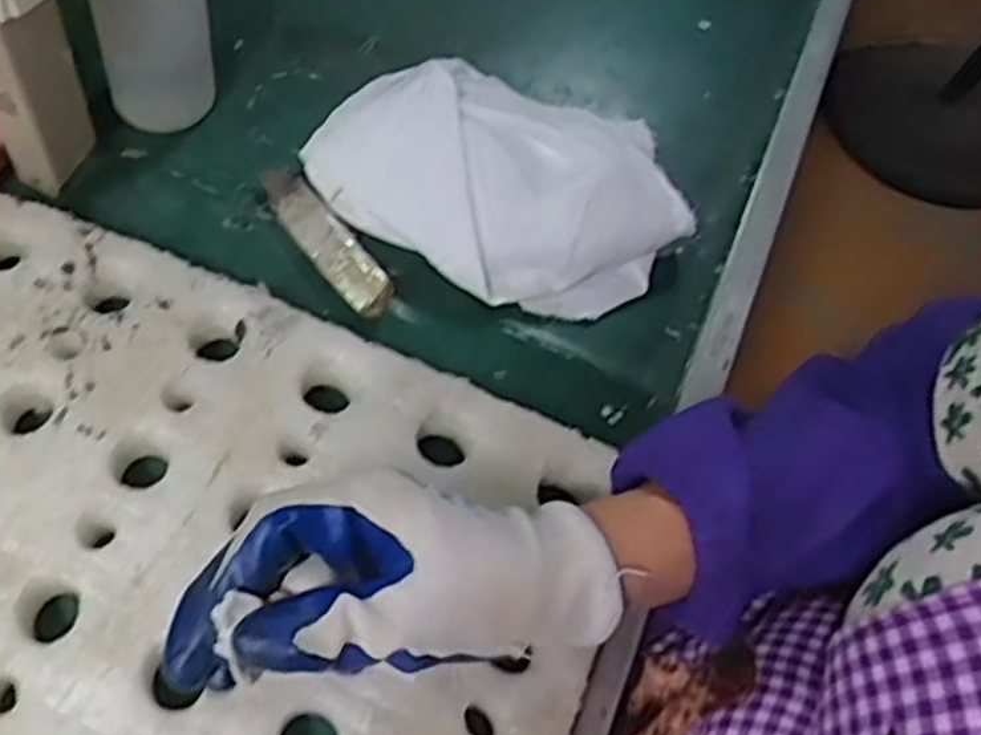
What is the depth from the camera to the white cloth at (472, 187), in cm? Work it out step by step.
Opposite edges: (329, 114), (690, 234)
Real span across the view ≈ 21.9 cm
Span in the image = sqrt((690 - 329)^2 + (234 - 114)^2) = 380 px
Focal length ≈ 890 px
Depth = focal length * real span / span in the image = 890 * 21.9 / 380 = 51.3 cm
